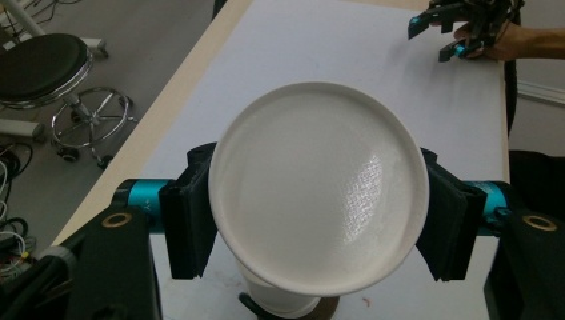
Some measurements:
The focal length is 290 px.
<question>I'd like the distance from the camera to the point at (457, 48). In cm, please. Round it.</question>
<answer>The point at (457, 48) appears at a camera distance of 45 centimetres.</answer>
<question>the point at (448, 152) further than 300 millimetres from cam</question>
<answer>yes</answer>
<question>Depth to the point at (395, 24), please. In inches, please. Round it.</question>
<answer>From the lens, the point at (395, 24) is about 23 inches away.</answer>
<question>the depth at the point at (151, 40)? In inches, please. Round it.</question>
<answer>Measured from the camera, the point at (151, 40) is 62 inches away.</answer>
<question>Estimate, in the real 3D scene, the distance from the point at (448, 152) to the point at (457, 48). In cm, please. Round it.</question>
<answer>Measured in 3D, the distance from the point at (448, 152) to the point at (457, 48) is 17 centimetres.</answer>
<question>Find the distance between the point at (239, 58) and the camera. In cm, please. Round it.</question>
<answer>Seen from the camera, the point at (239, 58) lies at a depth of 55 centimetres.</answer>
